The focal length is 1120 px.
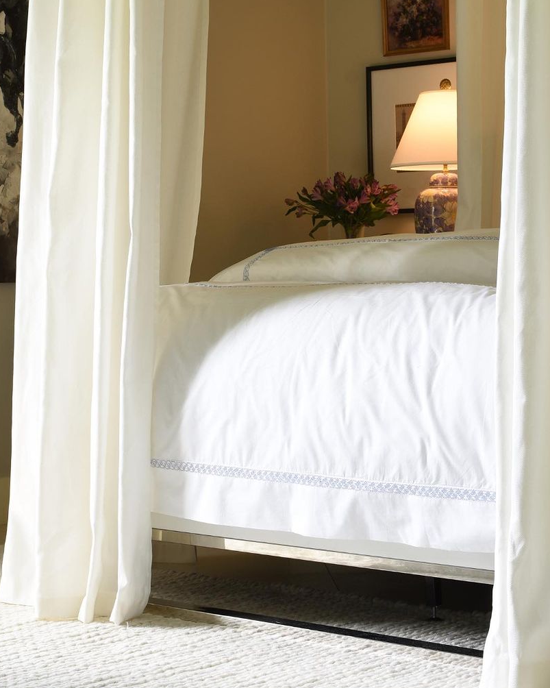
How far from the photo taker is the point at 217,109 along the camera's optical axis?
14.7ft

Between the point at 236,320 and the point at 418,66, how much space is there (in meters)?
2.47

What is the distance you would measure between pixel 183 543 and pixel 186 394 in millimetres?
419

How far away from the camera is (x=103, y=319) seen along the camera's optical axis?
2531 mm

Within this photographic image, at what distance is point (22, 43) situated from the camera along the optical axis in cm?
377

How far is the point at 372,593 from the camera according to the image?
276cm

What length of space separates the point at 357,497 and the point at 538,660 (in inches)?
20.3

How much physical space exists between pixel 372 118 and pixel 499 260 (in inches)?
118

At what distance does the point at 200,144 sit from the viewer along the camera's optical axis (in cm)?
295

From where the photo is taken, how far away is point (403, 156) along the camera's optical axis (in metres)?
4.15

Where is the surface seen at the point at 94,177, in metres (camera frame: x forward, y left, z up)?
(2.62, 0.42, 0.39)

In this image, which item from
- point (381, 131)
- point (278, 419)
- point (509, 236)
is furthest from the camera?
point (381, 131)

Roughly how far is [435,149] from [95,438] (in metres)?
2.08

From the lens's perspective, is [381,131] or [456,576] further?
[381,131]

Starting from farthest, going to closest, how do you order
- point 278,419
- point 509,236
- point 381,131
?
point 381,131 → point 278,419 → point 509,236

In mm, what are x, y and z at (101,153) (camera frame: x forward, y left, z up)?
(2518, 393, 431)

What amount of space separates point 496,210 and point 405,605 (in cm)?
143

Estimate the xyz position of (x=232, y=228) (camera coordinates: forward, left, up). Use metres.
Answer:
(4.58, 0.17, 0.47)

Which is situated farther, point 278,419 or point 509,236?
point 278,419

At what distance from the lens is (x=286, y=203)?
15.3 ft

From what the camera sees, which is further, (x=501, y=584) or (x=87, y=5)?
(x=87, y=5)

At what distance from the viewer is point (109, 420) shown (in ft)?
8.39

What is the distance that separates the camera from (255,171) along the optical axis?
468 cm
